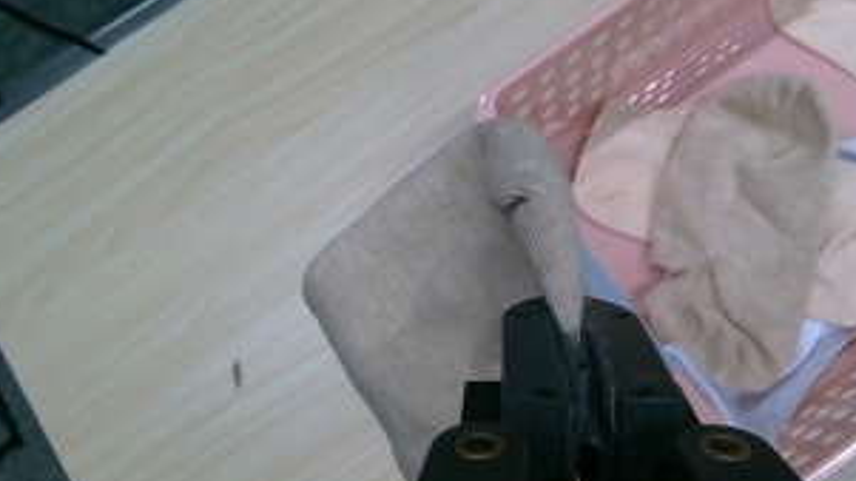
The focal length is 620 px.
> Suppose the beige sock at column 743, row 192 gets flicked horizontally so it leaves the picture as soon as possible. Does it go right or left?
right
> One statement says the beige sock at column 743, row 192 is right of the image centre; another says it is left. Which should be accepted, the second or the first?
the first
